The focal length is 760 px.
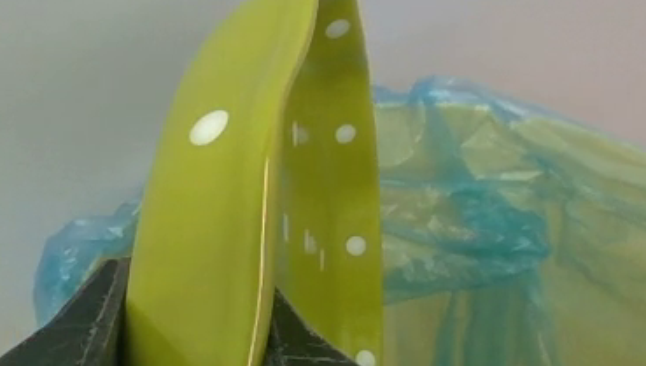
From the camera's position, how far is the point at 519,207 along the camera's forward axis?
0.299 m

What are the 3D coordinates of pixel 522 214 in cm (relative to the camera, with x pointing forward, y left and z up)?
(29.9, -7.2, -1.2)

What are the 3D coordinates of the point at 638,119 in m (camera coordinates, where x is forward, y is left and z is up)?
(0.498, -0.186, 0.038)

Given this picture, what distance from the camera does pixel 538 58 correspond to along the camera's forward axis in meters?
0.392

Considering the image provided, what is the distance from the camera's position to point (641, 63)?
0.461 metres

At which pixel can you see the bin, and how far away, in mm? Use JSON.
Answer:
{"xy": [618, 295], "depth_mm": 281}

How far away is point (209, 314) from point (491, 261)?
0.722ft

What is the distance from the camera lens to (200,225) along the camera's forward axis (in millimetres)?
105

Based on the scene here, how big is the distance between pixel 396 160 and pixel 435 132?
0.018 m

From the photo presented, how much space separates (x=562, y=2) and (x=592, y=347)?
0.558 feet

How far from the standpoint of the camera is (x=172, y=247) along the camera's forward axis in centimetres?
10.6

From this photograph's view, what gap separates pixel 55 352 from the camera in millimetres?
93

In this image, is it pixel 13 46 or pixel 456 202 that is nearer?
pixel 13 46

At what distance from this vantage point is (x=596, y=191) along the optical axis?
28.4 cm

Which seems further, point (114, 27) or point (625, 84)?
point (625, 84)

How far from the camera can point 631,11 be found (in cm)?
42.0

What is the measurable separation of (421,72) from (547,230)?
8.9 cm

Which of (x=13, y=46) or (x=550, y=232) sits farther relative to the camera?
(x=550, y=232)
